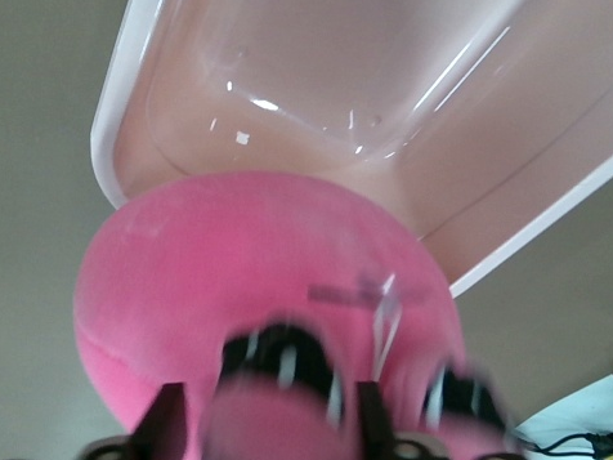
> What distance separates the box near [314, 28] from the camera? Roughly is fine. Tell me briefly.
Estimated at 341 millimeters.
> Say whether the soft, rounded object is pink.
Yes, it is pink.
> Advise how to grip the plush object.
Close the fingers gently around its soft body and hold it just firmly enough that it doesn't slip.
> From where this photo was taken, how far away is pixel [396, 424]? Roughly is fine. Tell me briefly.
That's 169 millimeters.
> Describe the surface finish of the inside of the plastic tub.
It is smooth and glossy, with bright light reflections.
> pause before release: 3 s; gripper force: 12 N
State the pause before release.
3 s
